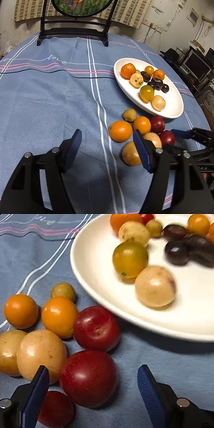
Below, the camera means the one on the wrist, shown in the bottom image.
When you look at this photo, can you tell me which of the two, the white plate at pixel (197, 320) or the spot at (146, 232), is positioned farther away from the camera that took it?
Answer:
the spot at (146, 232)
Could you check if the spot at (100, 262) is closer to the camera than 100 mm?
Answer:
no
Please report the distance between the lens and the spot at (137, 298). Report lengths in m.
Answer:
0.172 m
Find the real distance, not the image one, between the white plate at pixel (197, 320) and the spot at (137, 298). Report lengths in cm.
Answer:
6.2 cm
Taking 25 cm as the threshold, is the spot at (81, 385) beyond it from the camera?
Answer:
no
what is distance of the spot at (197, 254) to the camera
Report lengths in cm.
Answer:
17.7 cm
